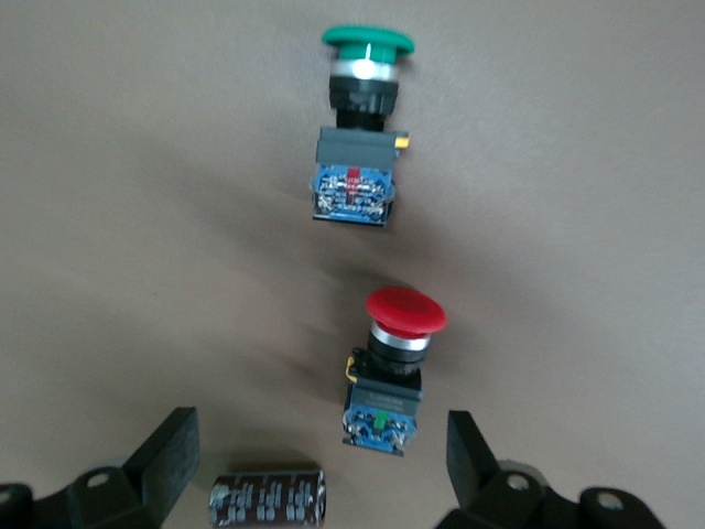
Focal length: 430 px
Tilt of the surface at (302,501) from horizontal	42°
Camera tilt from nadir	15°
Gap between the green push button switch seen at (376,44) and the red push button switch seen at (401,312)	4in
